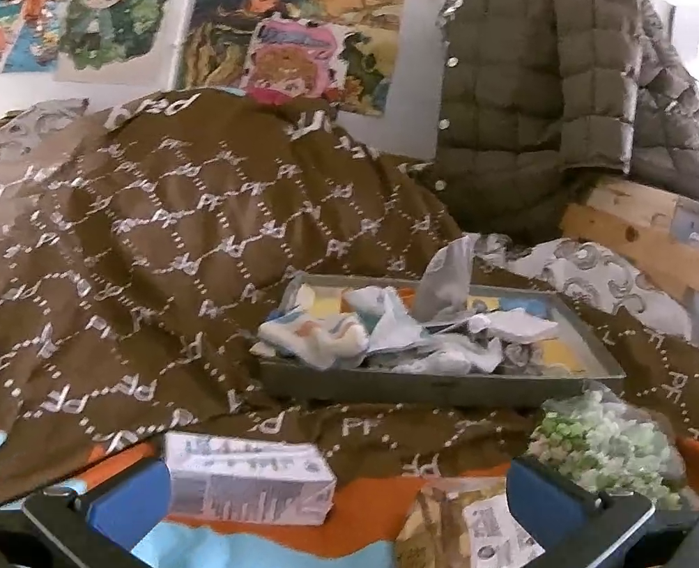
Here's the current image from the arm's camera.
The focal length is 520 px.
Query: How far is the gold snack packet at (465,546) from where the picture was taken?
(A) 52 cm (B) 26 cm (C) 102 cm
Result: (B)
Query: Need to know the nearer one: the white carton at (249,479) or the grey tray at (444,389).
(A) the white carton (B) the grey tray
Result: (A)
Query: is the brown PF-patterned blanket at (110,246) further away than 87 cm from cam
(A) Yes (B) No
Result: (B)
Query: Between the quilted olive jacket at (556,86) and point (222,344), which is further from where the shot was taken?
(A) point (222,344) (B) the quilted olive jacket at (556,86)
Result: (B)
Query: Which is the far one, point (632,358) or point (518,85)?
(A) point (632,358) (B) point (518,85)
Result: (B)
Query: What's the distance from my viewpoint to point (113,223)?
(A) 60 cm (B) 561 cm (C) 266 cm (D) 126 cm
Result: (A)
